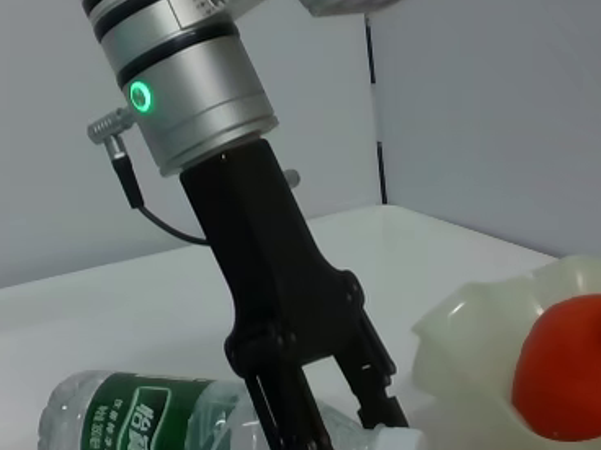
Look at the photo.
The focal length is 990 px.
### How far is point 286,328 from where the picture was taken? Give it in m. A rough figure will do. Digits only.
0.37

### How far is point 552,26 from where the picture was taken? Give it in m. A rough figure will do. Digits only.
0.71

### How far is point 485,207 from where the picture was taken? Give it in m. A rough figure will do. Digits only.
0.83

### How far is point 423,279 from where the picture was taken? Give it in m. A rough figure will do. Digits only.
0.75

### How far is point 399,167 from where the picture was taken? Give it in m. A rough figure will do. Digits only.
0.94

